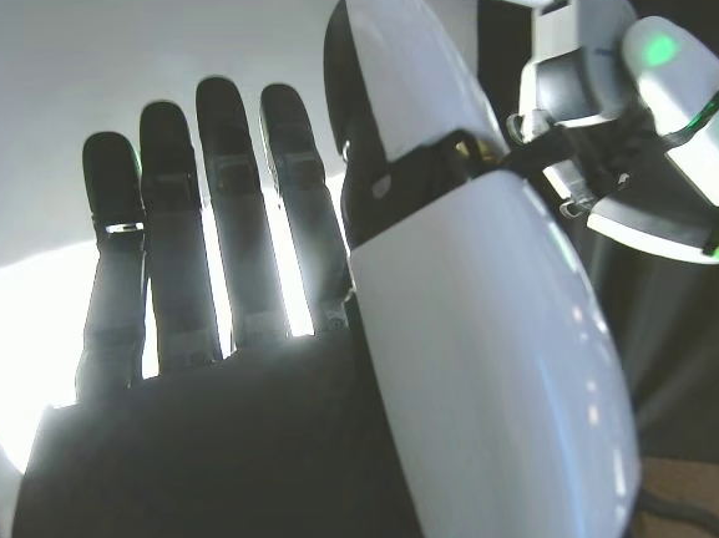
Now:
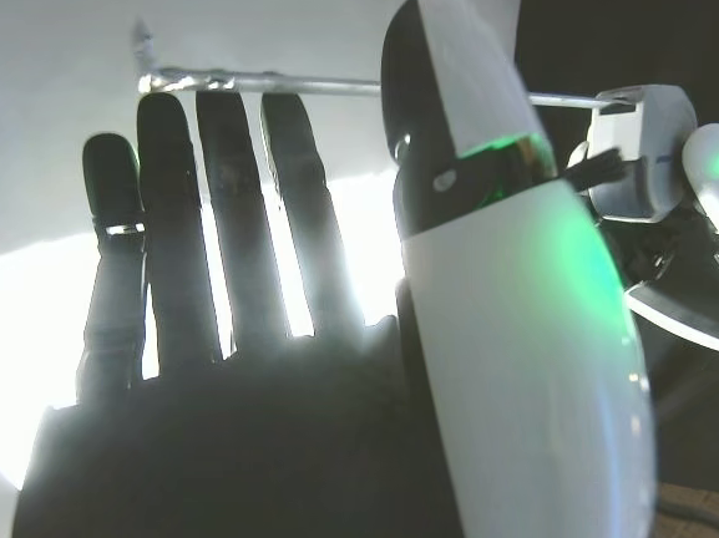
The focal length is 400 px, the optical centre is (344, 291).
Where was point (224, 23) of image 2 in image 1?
[184, 34]
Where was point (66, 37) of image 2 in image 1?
[44, 61]
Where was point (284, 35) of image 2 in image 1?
[241, 40]
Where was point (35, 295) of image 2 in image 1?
[38, 299]
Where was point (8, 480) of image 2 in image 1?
hidden
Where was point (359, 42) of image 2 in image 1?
[313, 39]
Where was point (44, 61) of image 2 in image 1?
[26, 84]
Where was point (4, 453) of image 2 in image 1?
[23, 455]
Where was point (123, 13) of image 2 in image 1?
[92, 34]
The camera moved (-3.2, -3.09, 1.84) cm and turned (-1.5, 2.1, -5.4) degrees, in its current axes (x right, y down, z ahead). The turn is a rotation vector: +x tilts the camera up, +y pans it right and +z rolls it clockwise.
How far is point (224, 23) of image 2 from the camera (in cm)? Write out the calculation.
Same point in image 1: (184, 34)
Lens distortion: too large to triangulate
Depth ≈ 27.7 cm
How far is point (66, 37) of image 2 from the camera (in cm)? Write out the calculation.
Same point in image 1: (44, 61)
Lens distortion: too large to triangulate
Depth ≈ 24.0 cm
